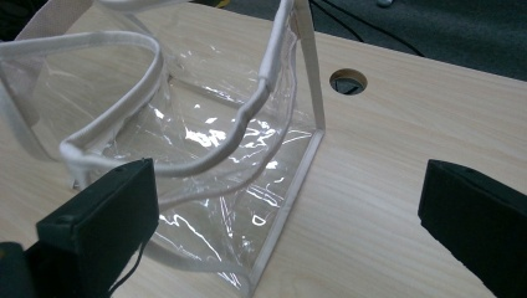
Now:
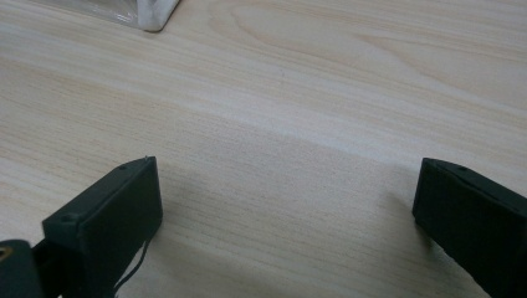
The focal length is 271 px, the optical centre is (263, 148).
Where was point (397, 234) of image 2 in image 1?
out of view
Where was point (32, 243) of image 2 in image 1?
out of view
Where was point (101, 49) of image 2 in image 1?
out of view
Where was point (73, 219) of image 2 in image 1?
on the gripper
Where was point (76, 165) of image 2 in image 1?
out of view
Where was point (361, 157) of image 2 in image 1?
out of view
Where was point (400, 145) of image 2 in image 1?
out of view
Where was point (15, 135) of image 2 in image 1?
out of view
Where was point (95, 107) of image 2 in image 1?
out of view
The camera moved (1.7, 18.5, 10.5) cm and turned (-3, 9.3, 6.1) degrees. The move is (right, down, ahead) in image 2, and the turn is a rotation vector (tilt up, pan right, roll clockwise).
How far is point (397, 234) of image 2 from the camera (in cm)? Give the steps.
Same point in image 1: out of view, so can't triangulate
Depth ≈ 9.6 cm
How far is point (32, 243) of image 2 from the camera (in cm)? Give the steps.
Same point in image 1: out of view, so can't triangulate
Depth ≈ 9.3 cm
